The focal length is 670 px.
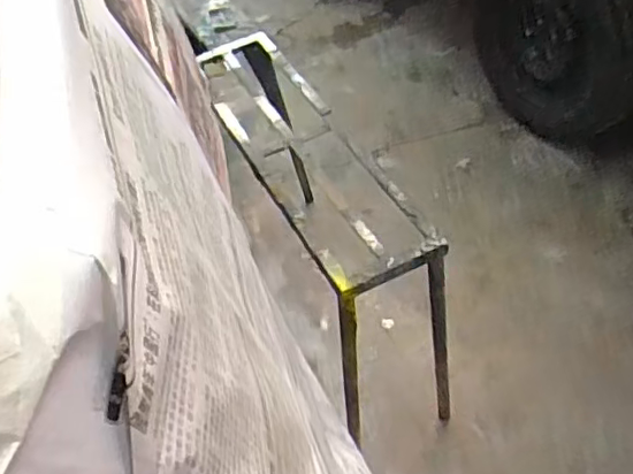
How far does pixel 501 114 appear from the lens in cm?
229.0

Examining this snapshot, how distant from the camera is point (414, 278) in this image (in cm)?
172.1

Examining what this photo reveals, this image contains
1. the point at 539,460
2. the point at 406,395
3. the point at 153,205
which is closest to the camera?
the point at 153,205

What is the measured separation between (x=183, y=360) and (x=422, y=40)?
98.41 inches

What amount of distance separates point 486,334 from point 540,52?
2.977ft

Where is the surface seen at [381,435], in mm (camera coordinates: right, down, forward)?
(159, 485, 1646)

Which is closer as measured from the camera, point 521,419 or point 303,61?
point 521,419

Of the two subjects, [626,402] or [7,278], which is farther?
[626,402]

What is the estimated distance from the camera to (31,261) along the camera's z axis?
0.596 ft

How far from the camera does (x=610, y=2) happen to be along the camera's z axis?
1779 mm

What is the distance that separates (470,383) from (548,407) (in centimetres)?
18.5

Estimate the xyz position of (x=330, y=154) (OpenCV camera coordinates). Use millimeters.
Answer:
(47, -270, 2209)

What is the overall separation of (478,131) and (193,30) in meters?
0.949

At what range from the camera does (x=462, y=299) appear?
1.858 meters

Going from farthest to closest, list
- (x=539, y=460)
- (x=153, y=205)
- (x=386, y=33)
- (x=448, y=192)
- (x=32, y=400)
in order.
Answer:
(x=386, y=33)
(x=448, y=192)
(x=539, y=460)
(x=153, y=205)
(x=32, y=400)

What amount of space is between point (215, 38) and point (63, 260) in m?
2.026

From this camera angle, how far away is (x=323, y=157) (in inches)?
87.54

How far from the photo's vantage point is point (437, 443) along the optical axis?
5.096ft

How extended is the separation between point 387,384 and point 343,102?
44.50 inches

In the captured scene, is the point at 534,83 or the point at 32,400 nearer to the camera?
the point at 32,400

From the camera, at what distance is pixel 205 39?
2087 millimetres

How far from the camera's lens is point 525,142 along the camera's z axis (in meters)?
2.202

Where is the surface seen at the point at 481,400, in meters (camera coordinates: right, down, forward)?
(0.392, 0.389, 1.601)
